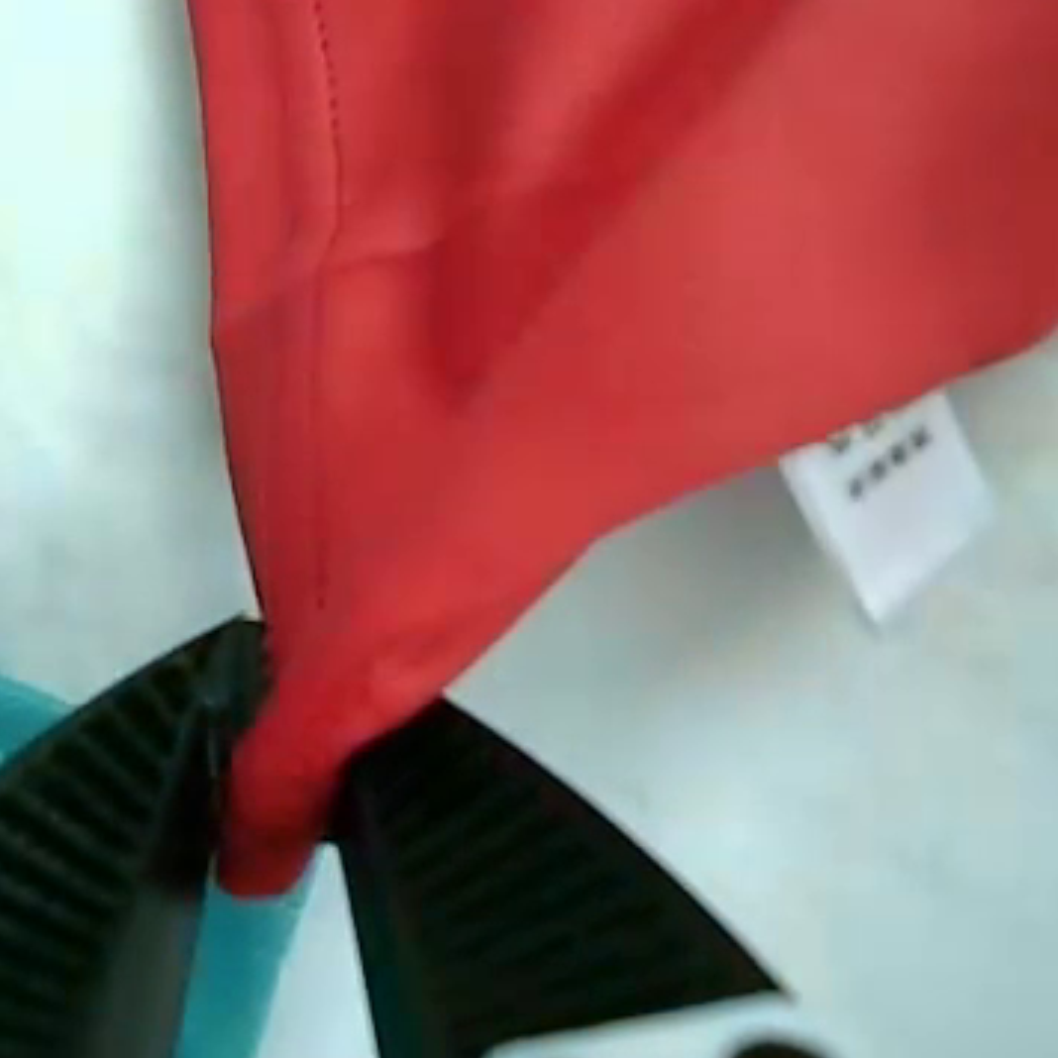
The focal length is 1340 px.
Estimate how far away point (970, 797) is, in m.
0.155
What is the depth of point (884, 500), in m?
0.154
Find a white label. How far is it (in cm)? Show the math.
Pixel: (887, 503)
Edge pixels: (822, 545), (979, 467)
Span in the image = √((979 − 822)² + (545 − 467)²) = 175 px
Actual span ≈ 2.1 cm
Depth = focal length × actual span / span in the image = 1340 × 2.1 / 175 = 16.1 cm
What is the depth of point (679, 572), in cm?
16.4
